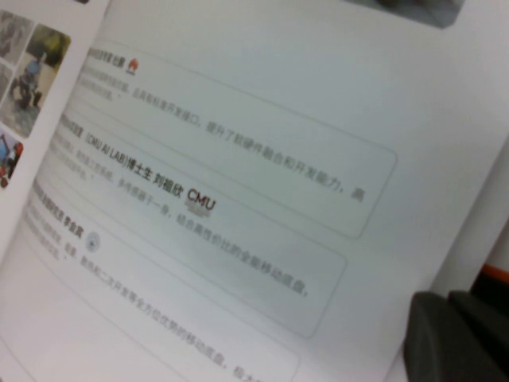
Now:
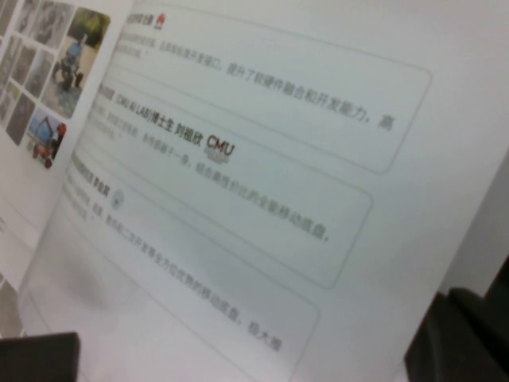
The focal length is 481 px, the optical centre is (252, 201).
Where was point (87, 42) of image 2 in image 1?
[46, 61]
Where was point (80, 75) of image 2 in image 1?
[39, 94]
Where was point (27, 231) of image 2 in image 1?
out of view
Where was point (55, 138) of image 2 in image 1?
[11, 156]
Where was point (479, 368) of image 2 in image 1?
on the gripper
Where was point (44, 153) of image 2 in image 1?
[1, 173]
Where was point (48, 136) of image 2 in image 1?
[5, 154]
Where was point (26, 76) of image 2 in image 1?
out of view
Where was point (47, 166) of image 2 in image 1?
[3, 186]
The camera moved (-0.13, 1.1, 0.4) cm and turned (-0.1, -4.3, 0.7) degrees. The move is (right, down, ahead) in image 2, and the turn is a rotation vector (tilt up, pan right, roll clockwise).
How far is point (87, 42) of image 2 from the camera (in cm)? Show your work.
In image 1: (46, 61)
Lens distortion: small
Without the rotation = (46, 61) rotated by (0.1, 4.3, -0.7) degrees = (86, 66)
Disparity in y = 66 − 42 = 24 px
Pixels from centre = 66 − 201 = -135 px
Depth = (focal length × move down − pixels from centre × move ahead) ÷ disparity = (481 × 1.1 − (-135) × 0.4) ÷ 24 = (529.1 − (-54)) ÷ 24 = 583.1 ÷ 24 = 24.3 cm
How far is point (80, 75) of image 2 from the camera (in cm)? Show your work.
In image 1: (39, 94)
Lens distortion: small
Without the rotation = (39, 94) rotated by (0.1, 4.3, -0.7) degrees = (80, 99)
Disparity in y = 99 − 75 = 24 px
Pixels from centre = 99 − 201 = -102 px
Depth = (focal length × move down − pixels from centre × move ahead) ÷ disparity = (481 × 1.1 − (-102) × 0.4) ÷ 24 = (529.1 − (-40.8)) ÷ 24 = 569.9 ÷ 24 = 23.7 cm
